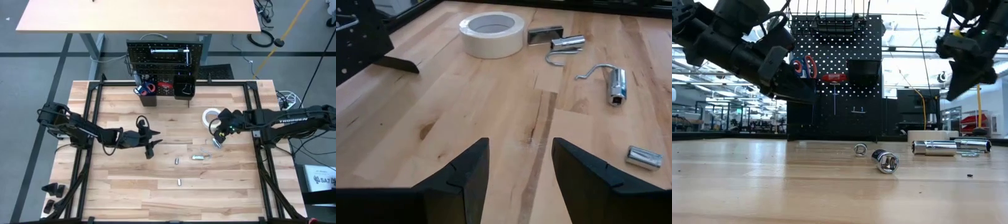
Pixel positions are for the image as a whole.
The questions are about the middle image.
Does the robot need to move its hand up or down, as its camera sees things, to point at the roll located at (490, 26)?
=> up
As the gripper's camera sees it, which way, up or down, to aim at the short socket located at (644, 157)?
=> down
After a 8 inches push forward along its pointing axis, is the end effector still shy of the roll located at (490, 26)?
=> Yes.
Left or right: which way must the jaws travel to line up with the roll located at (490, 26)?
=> left
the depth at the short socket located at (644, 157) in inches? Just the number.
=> 7.4
